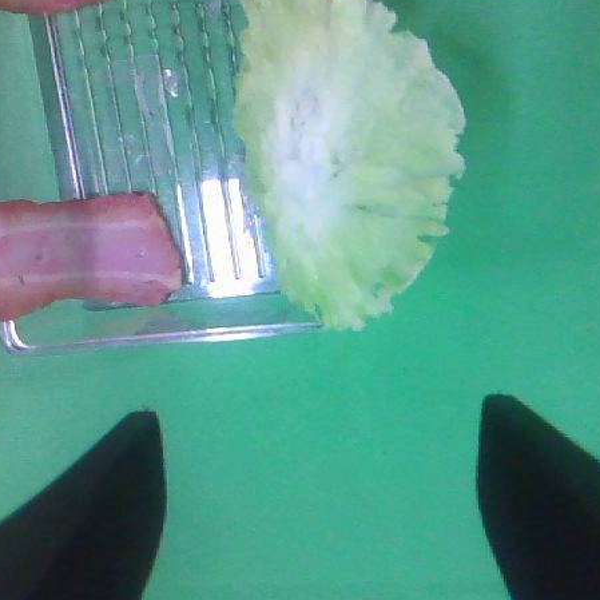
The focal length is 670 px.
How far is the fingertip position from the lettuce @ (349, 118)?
12.4 centimetres
